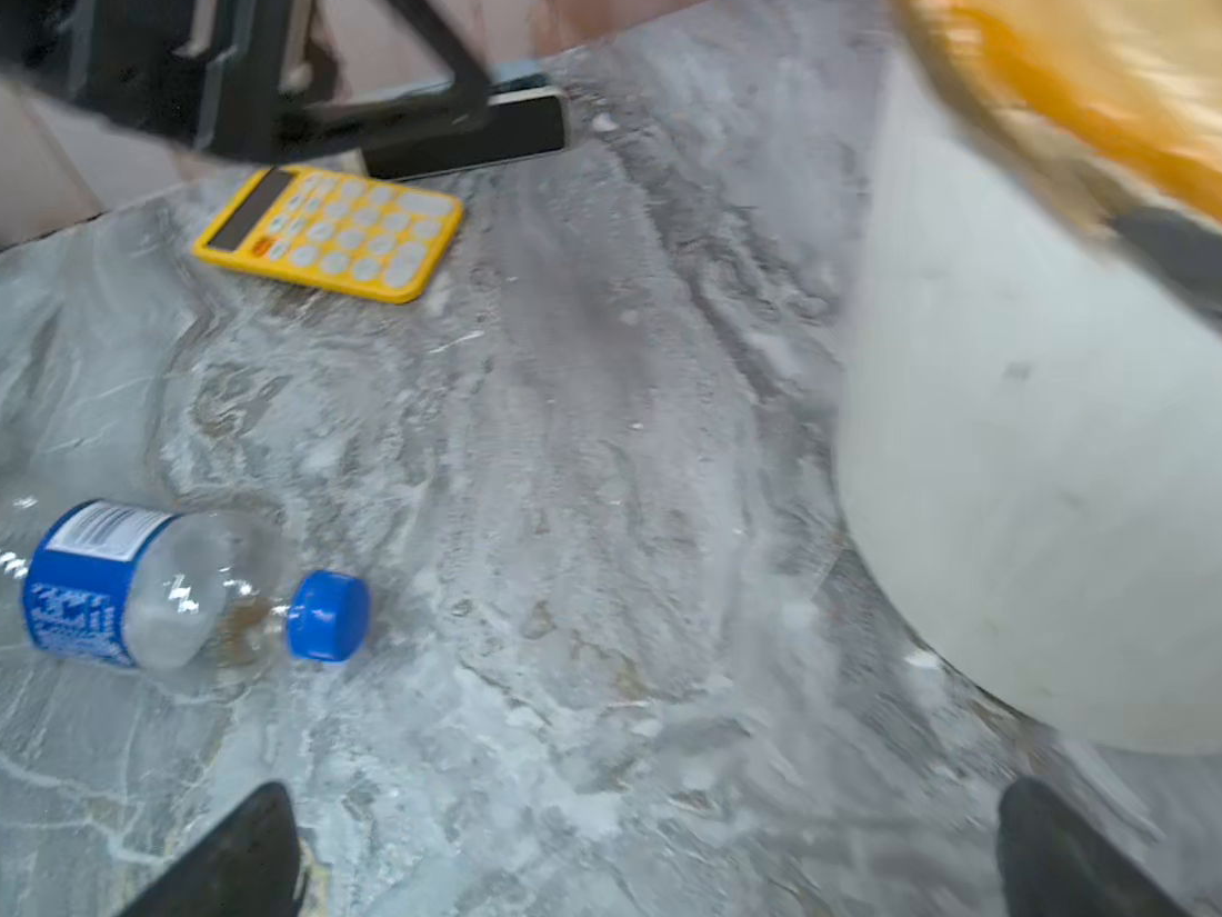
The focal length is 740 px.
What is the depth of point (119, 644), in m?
0.266
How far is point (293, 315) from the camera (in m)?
0.424
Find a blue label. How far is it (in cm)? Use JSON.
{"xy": [78, 584], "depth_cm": 26.6}
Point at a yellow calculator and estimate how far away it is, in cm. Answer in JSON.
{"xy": [314, 227], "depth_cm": 44.6}
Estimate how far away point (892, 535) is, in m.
0.282
